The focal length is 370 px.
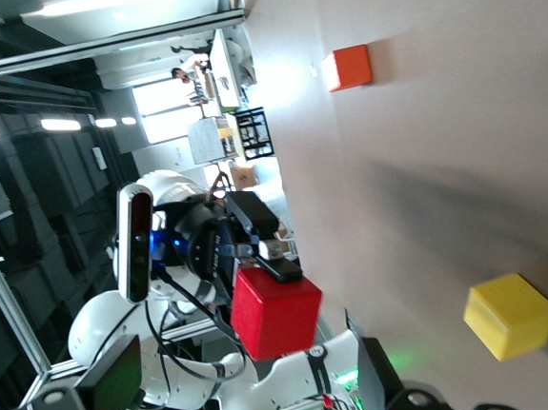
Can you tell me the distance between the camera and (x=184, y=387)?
918 mm

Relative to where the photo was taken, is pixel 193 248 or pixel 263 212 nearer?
pixel 263 212

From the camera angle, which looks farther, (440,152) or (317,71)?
(317,71)

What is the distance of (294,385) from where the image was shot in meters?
0.886

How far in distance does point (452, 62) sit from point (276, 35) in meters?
0.683

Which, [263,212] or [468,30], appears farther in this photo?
[468,30]

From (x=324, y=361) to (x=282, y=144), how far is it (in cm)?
69.3

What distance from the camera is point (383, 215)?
0.602 meters

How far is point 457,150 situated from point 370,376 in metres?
0.315

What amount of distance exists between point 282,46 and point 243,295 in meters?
0.824

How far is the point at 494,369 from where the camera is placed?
16.15 inches

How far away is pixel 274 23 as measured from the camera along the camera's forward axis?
0.934 m

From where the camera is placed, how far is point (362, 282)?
0.805m

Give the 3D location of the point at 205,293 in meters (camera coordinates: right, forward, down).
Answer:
(-0.077, 0.413, 0.100)

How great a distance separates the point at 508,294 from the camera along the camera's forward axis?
1.044ft

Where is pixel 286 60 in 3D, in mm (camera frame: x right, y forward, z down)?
(31, 927, -363)

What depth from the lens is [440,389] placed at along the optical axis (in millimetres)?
560

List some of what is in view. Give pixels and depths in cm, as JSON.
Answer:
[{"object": "red block", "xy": [274, 312], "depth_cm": 21.7}, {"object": "yellow cube", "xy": [509, 315], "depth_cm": 30.1}, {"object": "orange-red cube", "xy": [349, 68], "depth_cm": 50.7}]
